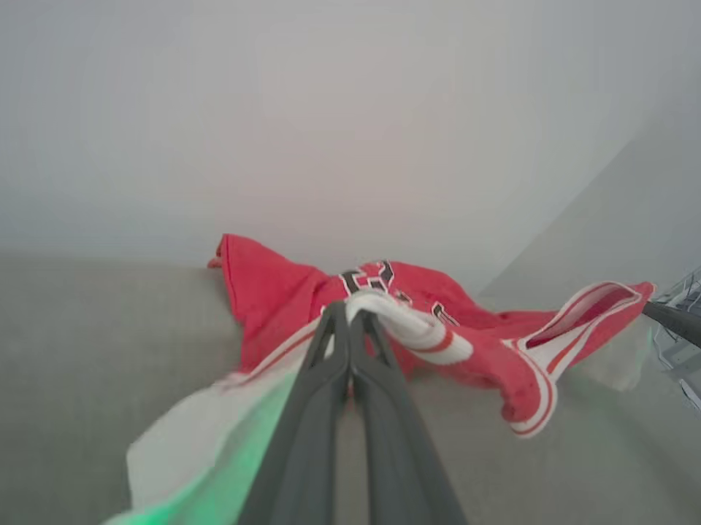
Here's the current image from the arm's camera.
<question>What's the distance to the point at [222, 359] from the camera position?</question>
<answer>It's roughly 24.9 centimeters from the lens.</answer>
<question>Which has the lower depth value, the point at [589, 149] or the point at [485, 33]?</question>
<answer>the point at [485, 33]</answer>
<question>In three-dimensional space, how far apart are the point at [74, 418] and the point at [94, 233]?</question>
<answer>28.5 centimeters or so.</answer>
